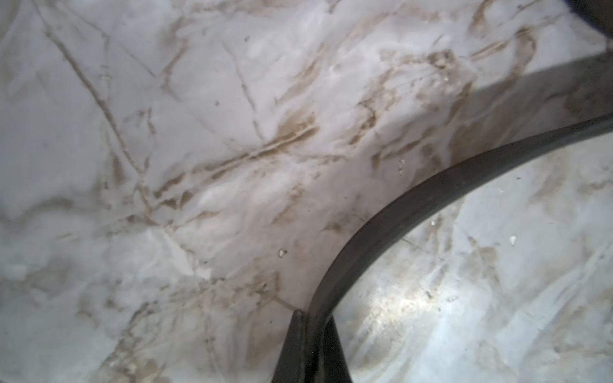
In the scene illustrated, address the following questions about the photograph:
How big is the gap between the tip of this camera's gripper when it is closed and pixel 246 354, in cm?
2.9

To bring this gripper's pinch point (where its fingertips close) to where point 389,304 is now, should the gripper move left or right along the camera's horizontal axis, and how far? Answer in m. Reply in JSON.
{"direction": "right", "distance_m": 0.039}

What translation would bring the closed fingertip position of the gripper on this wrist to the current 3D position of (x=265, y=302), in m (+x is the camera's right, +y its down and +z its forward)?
(-0.016, -0.008, 0.000)

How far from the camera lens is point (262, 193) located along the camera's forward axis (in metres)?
0.094

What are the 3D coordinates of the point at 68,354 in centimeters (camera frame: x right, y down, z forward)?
(-10.6, 6.5, 9.7)

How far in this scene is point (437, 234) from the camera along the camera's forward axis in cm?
9.4

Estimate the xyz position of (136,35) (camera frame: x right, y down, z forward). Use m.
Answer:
(-0.070, -0.065, 0.091)

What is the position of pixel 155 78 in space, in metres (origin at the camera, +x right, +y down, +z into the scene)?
(-0.062, -0.048, 0.092)

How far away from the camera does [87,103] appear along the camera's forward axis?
3.63 inches

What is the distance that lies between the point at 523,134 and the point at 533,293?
2.59 inches

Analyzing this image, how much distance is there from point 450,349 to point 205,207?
124 mm

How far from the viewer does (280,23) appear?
0.091 m

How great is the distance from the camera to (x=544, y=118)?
9.2 cm

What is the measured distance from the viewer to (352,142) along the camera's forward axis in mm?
93

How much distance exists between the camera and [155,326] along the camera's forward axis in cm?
9.6

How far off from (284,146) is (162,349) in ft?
0.331

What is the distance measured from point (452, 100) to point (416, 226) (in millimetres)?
53

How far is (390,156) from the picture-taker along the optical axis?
9.3cm

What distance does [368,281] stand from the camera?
9.5 centimetres

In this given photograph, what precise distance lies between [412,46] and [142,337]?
168 millimetres

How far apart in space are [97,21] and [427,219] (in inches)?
6.35

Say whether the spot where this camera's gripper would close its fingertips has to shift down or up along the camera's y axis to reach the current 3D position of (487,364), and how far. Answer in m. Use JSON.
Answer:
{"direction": "down", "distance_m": 0.019}
